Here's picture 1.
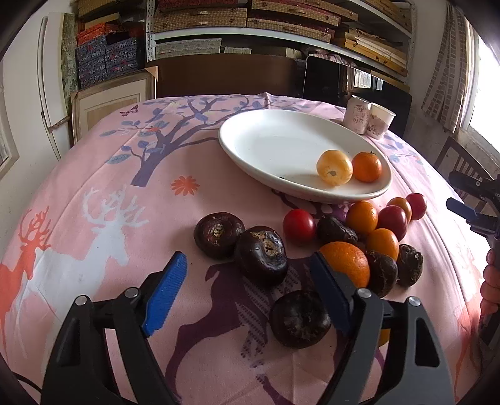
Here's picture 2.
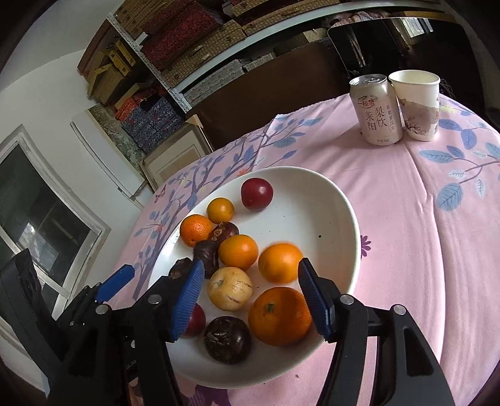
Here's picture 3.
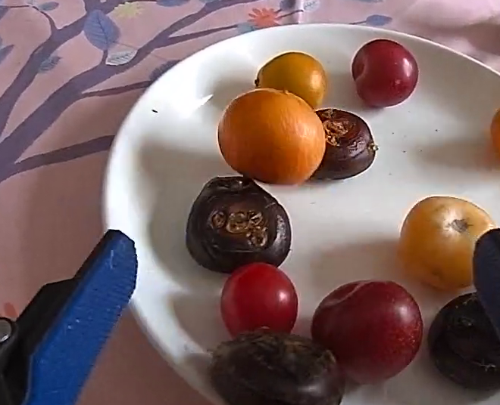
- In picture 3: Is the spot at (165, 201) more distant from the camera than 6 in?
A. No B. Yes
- B
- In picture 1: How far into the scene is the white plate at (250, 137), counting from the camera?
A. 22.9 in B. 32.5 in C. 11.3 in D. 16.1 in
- C
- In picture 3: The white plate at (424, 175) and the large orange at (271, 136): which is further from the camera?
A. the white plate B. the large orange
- A
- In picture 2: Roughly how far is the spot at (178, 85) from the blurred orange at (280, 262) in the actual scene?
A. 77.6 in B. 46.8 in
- B
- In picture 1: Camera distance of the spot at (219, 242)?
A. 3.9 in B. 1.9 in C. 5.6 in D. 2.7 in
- C
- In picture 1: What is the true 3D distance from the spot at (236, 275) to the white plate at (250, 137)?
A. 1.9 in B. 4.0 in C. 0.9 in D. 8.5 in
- D
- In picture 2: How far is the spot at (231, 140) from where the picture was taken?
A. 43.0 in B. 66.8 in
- A
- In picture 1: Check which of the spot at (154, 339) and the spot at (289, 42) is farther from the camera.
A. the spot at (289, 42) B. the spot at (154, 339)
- A
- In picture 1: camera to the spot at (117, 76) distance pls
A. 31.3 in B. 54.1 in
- A
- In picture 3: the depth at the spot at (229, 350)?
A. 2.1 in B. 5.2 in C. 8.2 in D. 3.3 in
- B
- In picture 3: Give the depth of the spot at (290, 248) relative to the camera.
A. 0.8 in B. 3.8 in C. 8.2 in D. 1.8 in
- C
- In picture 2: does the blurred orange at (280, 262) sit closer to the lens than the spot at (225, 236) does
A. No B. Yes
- B
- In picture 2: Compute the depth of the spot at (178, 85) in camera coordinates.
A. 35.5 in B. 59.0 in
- A
